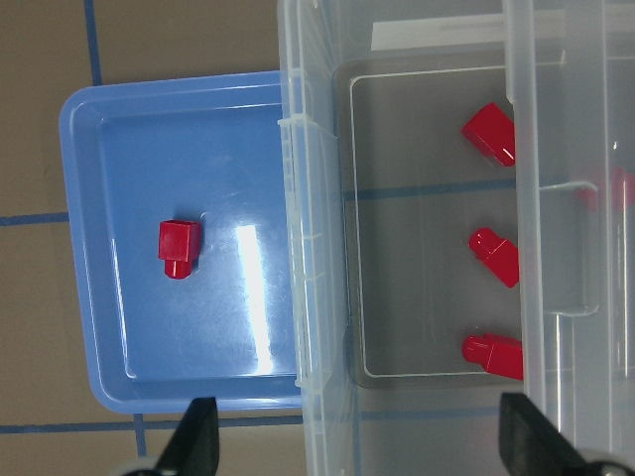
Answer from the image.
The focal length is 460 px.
Prompt: Is the box located at x=389, y=190 further left than the gripper is? Format: JSON
Response: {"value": false}

Prompt: Where do I need to move, side to side and up and down, to be pointing at the blue tray located at x=184, y=149 (inches)? Format: JSON Positive means right and up.
Response: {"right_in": -6.1, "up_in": 4.6}

Prompt: In the approach direction, what's the distance between the fingertips and the box located at x=389, y=190 (inches)? Format: JSON
Response: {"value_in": 12.2}

